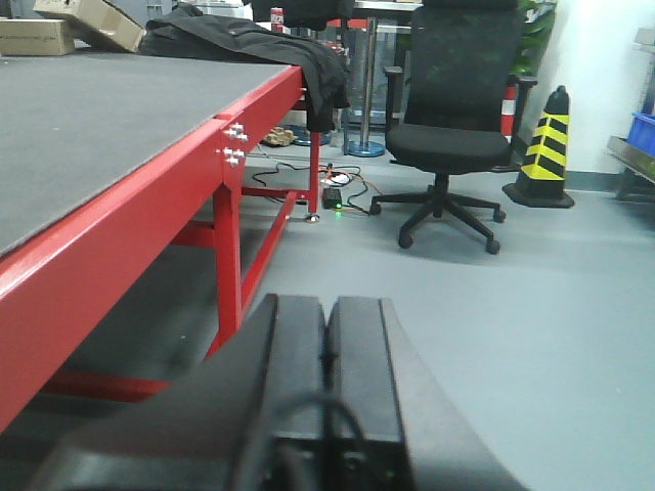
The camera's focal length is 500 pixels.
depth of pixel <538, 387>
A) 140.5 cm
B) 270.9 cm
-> A) 140.5 cm
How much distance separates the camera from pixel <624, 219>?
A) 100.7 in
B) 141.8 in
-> A) 100.7 in
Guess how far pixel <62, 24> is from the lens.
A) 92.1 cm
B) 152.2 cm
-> B) 152.2 cm
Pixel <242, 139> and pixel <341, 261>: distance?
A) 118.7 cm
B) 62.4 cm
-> A) 118.7 cm
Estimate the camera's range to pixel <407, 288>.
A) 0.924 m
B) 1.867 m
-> B) 1.867 m
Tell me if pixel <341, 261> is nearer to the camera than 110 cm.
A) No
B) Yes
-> A) No
